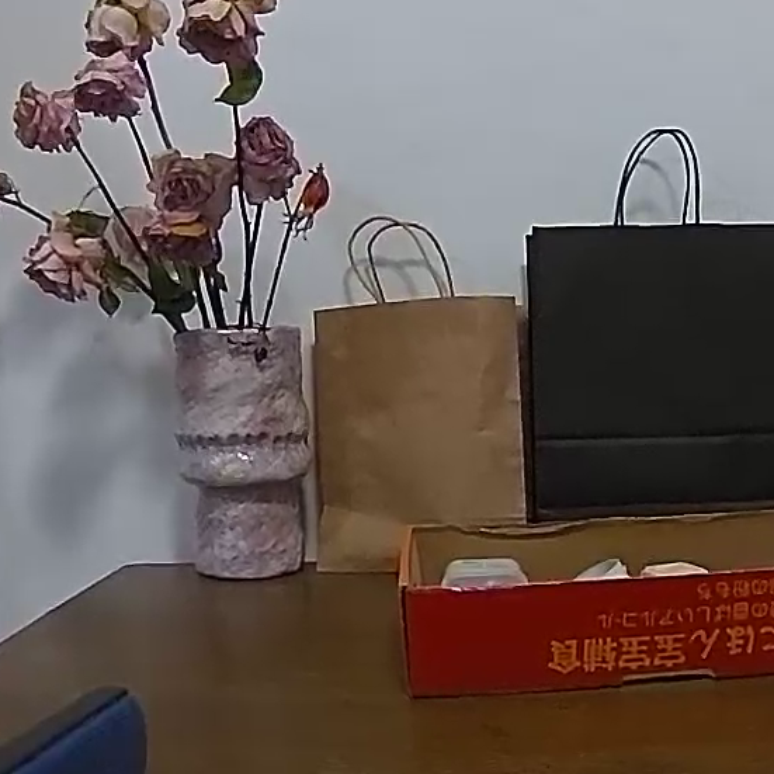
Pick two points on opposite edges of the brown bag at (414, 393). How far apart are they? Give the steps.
Physical span ≈ 20.6 cm
Endpoints: (314, 396), (518, 390)
Span in pixels = √((518 − 314)² + (396 − 390)²) = 204 px
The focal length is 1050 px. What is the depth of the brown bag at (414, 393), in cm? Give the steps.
Depth = focal length × physical span / span in pixels = 1050 × 20.6 / 204 = 106.0 cm
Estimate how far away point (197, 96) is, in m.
1.052
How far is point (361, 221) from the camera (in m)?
1.062
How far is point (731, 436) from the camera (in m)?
0.963
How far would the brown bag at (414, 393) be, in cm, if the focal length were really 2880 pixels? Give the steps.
Depth = focal length × physical span / span in pixels = 2880 × 20.6 / 204 = 290.8 cm
